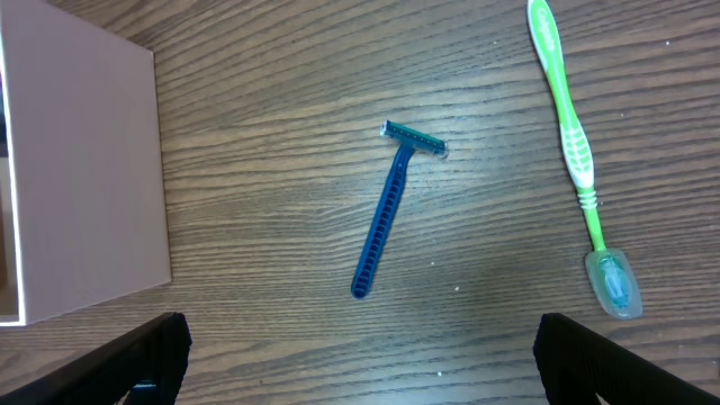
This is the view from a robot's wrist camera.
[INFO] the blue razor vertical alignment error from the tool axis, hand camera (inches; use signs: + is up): 0.4
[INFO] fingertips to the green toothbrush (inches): 6.5
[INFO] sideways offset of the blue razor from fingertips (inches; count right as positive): 1.4
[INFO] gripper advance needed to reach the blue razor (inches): 6.0
